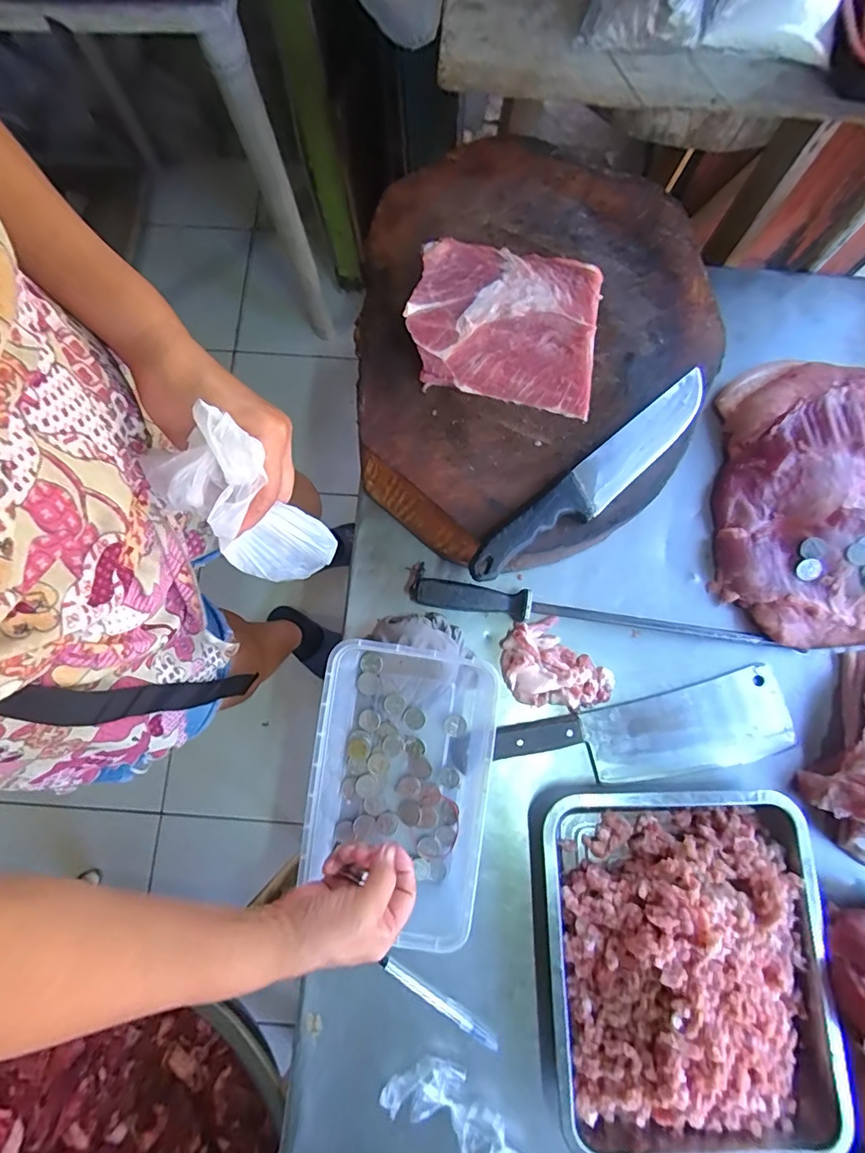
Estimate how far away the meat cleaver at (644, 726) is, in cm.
52.7
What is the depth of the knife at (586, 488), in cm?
47.9
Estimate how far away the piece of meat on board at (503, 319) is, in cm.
47.8
